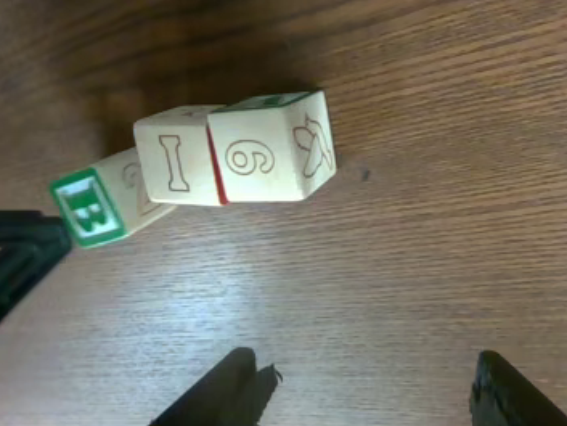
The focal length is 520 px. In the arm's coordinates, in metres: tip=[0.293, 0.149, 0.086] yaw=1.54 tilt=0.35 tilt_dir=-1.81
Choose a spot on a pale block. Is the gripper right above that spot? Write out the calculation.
Pale block: pixel (269, 131)
Spot straight below the gripper: (457, 195)
Offset right in the picture ≈ -0.054 m
Offset up in the picture ≈ 0.024 m
Picture right, in the arm's axes = (cos(yaw), sin(yaw)) = (cos(1.54), sin(1.54)) = (0.031, 1.000)
Picture up, in the arm's axes = (-sin(yaw), cos(yaw)) = (-1.000, 0.031)
Move = offset right × picture right + offset up × picture up = -0.054 × (0.031, 1.000) + 0.024 × (-1.000, 0.031) = (-0.026, -0.053) m
Goal = tip + move = (0.293, 0.149) + (-0.026, -0.053) = (0.267, 0.096) m
Distance to move = √((-0.026)² + (-0.053)²) = 0.059 m
Lined up (within 0.02 m)? 0.059 ≥ 0.02, so no
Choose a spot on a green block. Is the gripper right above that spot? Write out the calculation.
Green block: pixel (90, 216)
Spot straight below the gripper: (457, 195)
Offset right in the picture ≈ -0.128 m
Offset up in the picture ≈ -0.013 m
Picture right, in the arm's axes = (cos(yaw), sin(yaw)) = (cos(1.54), sin(1.54)) = (0.031, 1.000)
Picture up, in the arm's axes = (-sin(yaw), cos(yaw)) = (-1.000, 0.031)
Move = offset right × picture right + offset up × picture up = -0.128 × (0.031, 1.000) + (-0.013) × (-1.000, 0.031) = (0.009, -0.128) m
Goal = tip + move = (0.293, 0.149) + (0.009, -0.128) = (0.302, 0.021) m
Distance to move = √(0.009² + (-0.128)²) = 0.128 m
Lined up (within 0.02 m)? 0.128 ≥ 0.02, so no
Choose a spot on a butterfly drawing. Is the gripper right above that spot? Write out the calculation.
Butterfly drawing: pixel (309, 135)
Spot straight below the gripper: (457, 195)
Offset right in the picture ≈ -0.046 m
Offset up in the picture ≈ 0.022 m
Picture right, in the arm's axes = (cos(yaw), sin(yaw)) = (cos(1.54), sin(1.54)) = (0.031, 1.000)
Picture up, in the arm's axes = (-sin(yaw), cos(yaw)) = (-1.000, 0.031)
Move = offset right × picture right + offset up × picture up = -0.046 × (0.031, 1.000) + 0.022 × (-1.000, 0.031) = (-0.023, -0.045) m
Goal = tip + move = (0.293, 0.149) + (-0.023, -0.045) = (0.270, 0.104) m
Distance to move = √((-0.023)² + (-0.045)²) = 0.051 m
Lined up (within 0.02 m)? 0.051 ≥ 0.02, so no
